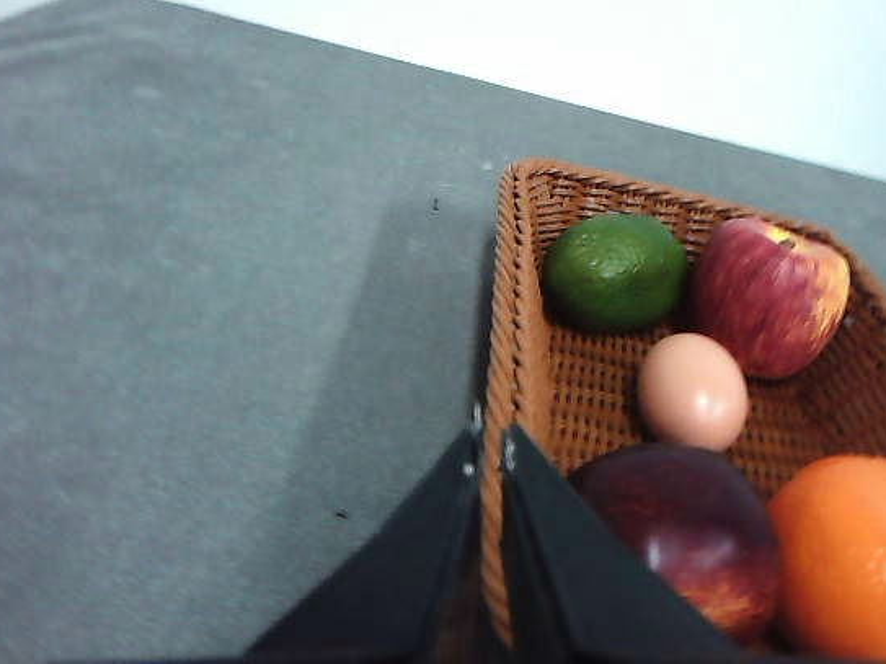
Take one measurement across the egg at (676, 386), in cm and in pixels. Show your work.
Real size ≈ 4.4 cm
Endpoints: (638, 379), (748, 400)
Apparent size = √((748 - 638)² + (400 - 379)²) = 112 px
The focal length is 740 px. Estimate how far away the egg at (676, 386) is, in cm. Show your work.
Distance = focal length × real size / apparent size = 740 × 4.4 / 112 = 29.1 cm
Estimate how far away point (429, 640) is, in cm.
7.4
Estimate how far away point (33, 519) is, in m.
0.230
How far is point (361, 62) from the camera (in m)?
0.685
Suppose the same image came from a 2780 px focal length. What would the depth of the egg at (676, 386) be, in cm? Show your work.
Distance = focal length × real size / apparent size = 2780 × 4.4 / 112 = 109.2 cm
